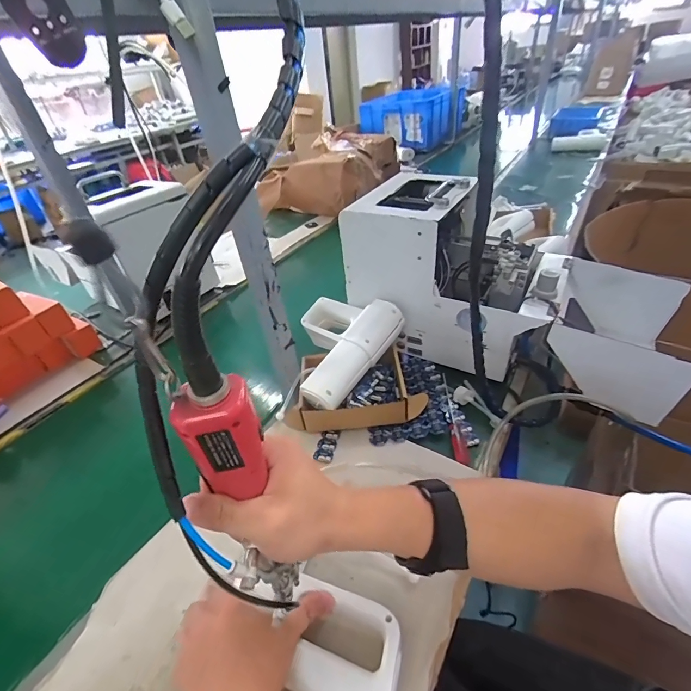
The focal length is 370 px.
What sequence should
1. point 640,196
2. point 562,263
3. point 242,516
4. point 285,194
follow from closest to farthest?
point 242,516 → point 562,263 → point 285,194 → point 640,196

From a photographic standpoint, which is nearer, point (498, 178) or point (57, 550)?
point (57, 550)

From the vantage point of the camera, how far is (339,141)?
142.1 cm

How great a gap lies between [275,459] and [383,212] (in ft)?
1.435

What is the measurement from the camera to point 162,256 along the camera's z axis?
169 millimetres

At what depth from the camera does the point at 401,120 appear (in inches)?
77.86

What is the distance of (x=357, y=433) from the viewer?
588mm

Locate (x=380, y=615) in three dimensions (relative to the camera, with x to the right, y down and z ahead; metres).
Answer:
(0.033, 0.260, 0.359)

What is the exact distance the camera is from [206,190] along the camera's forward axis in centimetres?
16.6

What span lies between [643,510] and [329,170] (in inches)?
48.35

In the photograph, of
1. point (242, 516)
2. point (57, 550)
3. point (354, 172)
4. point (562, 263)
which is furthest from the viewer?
point (354, 172)

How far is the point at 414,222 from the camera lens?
547 millimetres

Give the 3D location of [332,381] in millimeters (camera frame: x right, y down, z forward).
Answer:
(-20, 53, 558)

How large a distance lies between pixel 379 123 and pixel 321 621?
2.241m

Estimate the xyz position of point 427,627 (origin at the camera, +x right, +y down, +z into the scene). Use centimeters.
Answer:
(8.5, 29.4, 38.7)

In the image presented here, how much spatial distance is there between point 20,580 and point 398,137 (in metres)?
2.325

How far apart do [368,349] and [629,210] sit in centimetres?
166.0

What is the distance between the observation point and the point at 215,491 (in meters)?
0.245

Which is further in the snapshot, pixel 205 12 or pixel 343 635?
pixel 343 635

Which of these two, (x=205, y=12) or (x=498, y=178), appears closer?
(x=205, y=12)

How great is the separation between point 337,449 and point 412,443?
11.4 centimetres

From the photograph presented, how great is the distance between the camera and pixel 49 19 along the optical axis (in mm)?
280

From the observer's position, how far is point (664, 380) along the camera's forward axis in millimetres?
498
